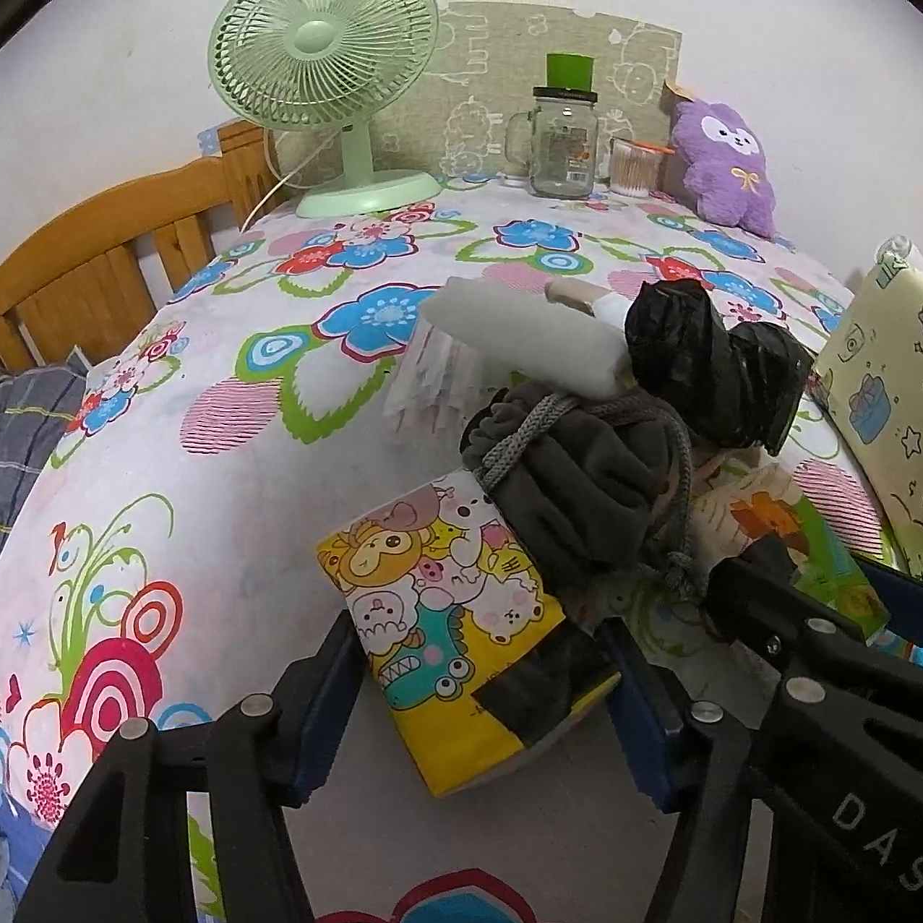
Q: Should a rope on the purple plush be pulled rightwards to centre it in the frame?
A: No
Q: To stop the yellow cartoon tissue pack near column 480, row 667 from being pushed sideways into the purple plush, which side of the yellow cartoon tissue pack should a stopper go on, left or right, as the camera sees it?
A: Right
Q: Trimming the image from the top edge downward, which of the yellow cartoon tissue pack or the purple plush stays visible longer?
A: The yellow cartoon tissue pack
